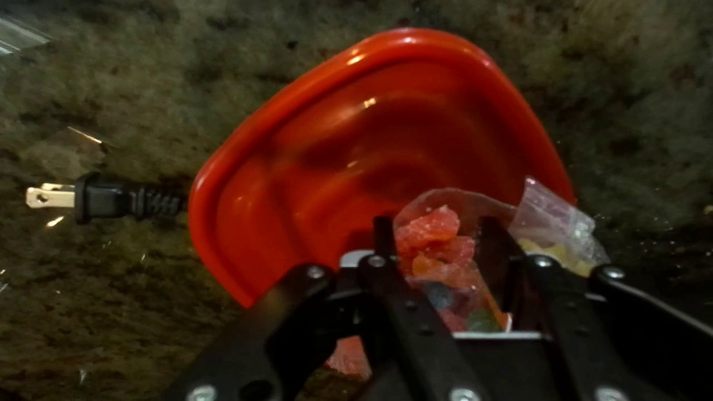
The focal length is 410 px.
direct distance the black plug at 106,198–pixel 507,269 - 0.15m
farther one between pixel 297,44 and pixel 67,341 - pixel 67,341
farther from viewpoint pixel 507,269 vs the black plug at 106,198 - the black plug at 106,198
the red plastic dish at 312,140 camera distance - 0.16m
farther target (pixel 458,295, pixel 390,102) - pixel 458,295
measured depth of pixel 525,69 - 0.16m
